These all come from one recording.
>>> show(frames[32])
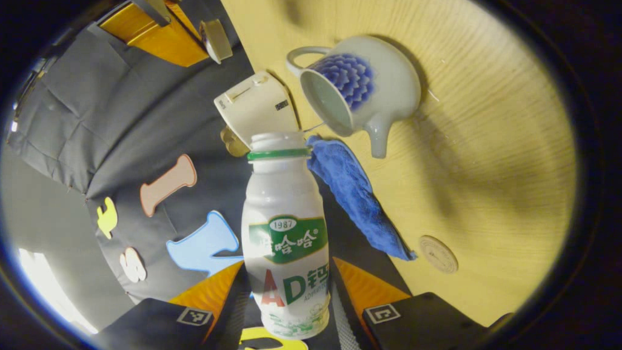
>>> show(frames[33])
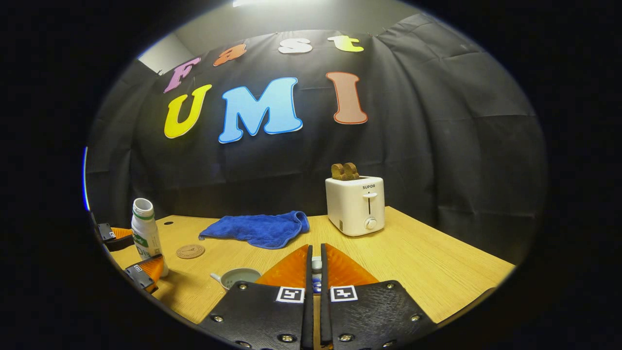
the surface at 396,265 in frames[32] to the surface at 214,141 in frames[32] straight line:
28.9 in
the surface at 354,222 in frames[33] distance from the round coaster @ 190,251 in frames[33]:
17.5 in
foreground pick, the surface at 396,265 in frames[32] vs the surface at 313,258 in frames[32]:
The surface at 313,258 in frames[32]
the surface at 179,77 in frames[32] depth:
17.1 in
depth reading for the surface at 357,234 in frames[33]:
15.0 in
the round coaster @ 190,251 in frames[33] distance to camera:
12.2 in
